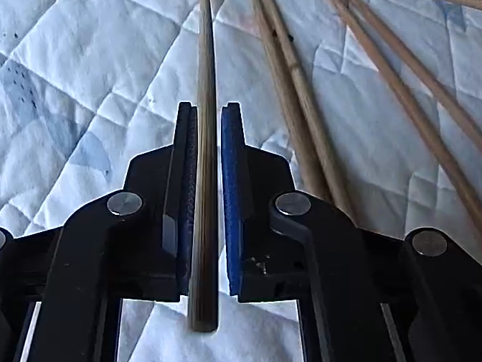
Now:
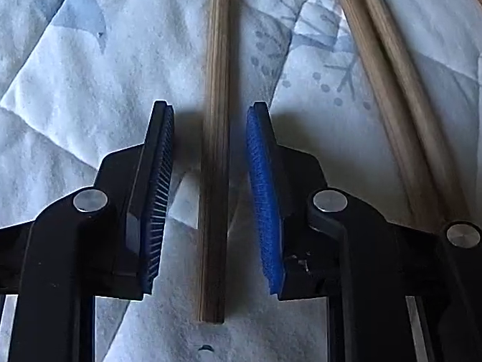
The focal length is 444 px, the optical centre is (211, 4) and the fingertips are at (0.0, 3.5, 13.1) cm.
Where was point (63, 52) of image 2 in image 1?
[79, 184]
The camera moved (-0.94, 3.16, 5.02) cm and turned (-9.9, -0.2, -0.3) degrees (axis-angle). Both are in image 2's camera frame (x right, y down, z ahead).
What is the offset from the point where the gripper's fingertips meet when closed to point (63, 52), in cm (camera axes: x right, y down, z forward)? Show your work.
Same point in image 1: (79, 184)
Lens distortion: too large to triangulate
Depth by eye ≈ 13.8 cm
Right of the camera ≈ -4.8 cm
Down from the camera ≈ 1.6 cm
Offset = (right, down, depth) − fingertips = (-4.8, 1.6, 13.8) − (0.0, 3.5, 13.1) = (-4.8, -1.9, 0.7) cm
Is that point where the fingertips would close? maybe
